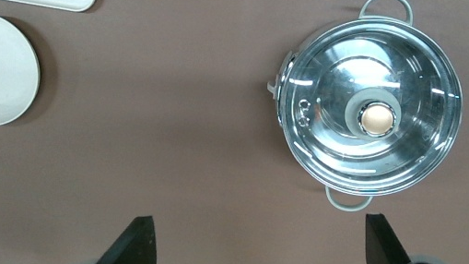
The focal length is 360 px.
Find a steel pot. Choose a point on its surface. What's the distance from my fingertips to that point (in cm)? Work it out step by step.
Where the fingertips would meet: pixel (260, 221), depth ~ 16.4 cm
Steel pot: pixel (369, 93), depth ~ 44.8 cm
Forward = object depth - fingertip depth = 44.8 - 16.4 = 28.4 cm
Right of the fingertips ~ 11.7 cm
Down from the fingertips ~ -5.6 cm
Straight-line distance = sqrt(forward**2 + right**2 + down**2) = sqrt(28.4**2 + 11.7**2 + (-5.6)**2) = 31.2 cm
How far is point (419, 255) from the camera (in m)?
0.638
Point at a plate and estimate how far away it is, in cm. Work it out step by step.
Location: (12, 61)
Opposite edges: (13, 25), (13, 120)
Size in pixels = 120 - 25 = 95 px
True size ~ 16.5 cm
Distance from the camera = focal length * true size / size in pixels = 360 * 16.5 / 95 = 62.5 cm
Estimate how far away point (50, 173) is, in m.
0.656
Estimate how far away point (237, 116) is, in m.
0.622
